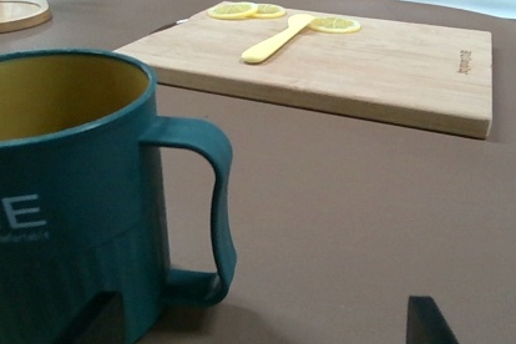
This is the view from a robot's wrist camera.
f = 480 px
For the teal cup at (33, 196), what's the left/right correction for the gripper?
6.3 cm to the left

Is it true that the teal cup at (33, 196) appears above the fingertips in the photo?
yes

